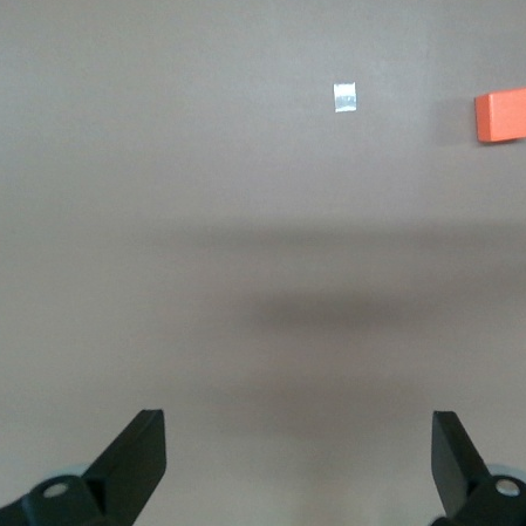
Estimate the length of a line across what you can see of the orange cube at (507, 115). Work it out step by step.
Physical span ≈ 4.9 cm
Edges: (504, 91), (510, 138)
Span in the image = √((510 - 504)² + (138 - 91)²) = 47 px
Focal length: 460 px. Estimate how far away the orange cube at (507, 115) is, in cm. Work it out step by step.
Depth = focal length · physical span / span in the image = 460 · 4.9 / 47 = 48.0 cm
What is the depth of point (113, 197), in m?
0.55
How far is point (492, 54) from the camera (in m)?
0.50
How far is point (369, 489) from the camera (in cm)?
63.6
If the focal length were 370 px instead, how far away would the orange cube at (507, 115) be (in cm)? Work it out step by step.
Depth = focal length · physical span / span in the image = 370 · 4.9 / 47 = 38.6 cm
